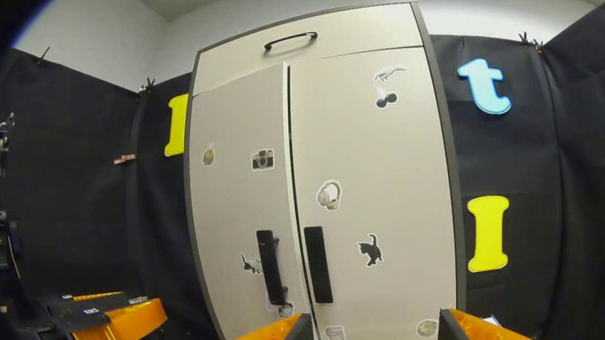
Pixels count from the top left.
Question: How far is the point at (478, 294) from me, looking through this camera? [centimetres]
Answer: ~76.1 cm

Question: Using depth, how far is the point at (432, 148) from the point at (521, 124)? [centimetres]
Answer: ~75.2 cm

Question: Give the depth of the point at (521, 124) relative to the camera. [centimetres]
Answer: ~77.9 cm

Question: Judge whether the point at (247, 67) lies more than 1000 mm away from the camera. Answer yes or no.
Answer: no

